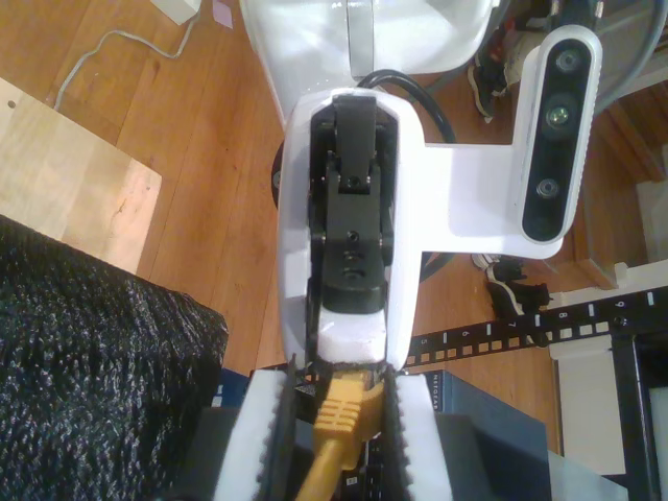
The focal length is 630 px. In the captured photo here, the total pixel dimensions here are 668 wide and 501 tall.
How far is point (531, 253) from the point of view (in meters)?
0.307

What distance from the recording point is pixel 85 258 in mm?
561

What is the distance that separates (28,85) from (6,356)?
3.934ft

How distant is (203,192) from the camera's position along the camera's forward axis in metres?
1.835

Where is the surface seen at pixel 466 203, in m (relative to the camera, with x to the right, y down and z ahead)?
(0.063, -0.023, 0.321)

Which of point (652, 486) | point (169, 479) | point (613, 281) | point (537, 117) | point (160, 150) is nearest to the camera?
point (537, 117)

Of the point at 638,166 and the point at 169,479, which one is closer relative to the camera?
the point at 169,479

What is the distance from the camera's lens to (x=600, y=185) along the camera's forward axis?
3478 millimetres

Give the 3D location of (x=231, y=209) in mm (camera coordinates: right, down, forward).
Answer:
(-331, -118, 1906)

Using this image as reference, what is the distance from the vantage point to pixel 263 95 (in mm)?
2149

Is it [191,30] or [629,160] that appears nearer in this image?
[191,30]

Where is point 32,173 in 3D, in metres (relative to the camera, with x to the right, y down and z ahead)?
(-0.303, -0.073, 0.630)

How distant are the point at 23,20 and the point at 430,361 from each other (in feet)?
4.648

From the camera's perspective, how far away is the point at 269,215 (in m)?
2.032

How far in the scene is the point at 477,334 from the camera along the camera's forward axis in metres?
0.554

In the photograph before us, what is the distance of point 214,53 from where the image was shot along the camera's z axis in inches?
79.19

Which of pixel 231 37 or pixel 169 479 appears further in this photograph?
pixel 231 37

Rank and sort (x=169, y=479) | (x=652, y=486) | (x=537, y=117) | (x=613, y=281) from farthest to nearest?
(x=613, y=281) → (x=169, y=479) → (x=652, y=486) → (x=537, y=117)

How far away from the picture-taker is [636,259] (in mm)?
3665

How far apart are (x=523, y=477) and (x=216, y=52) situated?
173.3cm

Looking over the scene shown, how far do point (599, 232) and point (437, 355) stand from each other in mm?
2966

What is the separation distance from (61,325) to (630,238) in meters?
3.682

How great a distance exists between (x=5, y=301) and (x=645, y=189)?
4093 mm
